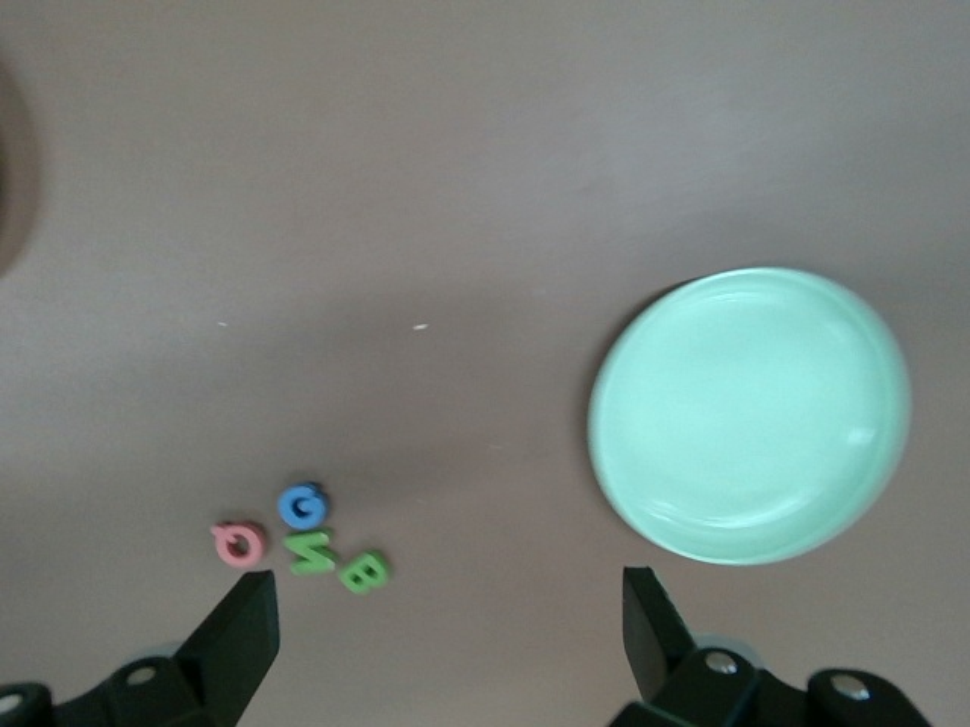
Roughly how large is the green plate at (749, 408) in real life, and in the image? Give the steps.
Physical span ≈ 20.2 cm
Edges: (590, 416), (908, 416)
Apparent span = 908 - 590 = 318 px
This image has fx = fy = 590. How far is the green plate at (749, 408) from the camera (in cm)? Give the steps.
Depth = focal length * physical span / apparent span = 590 * 20.2 / 318 = 37.5 cm
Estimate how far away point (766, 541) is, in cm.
39.9
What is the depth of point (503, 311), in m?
0.387
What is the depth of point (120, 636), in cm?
44.3
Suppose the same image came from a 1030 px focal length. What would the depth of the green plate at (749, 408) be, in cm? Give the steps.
Depth = focal length * physical span / apparent span = 1030 * 20.2 / 318 = 65.4 cm
